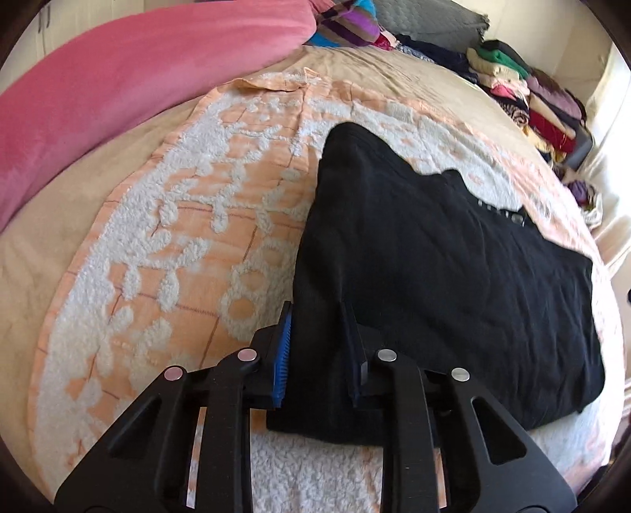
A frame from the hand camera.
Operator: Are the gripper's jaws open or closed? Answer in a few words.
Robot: Open, with jaws apart
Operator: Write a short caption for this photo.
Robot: Gripper reaching for black clothing on a bed
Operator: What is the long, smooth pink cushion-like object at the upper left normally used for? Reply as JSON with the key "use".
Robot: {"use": "resting or supporting the head or body"}
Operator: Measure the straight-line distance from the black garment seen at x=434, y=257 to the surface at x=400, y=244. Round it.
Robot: The distance is about 3 centimetres.
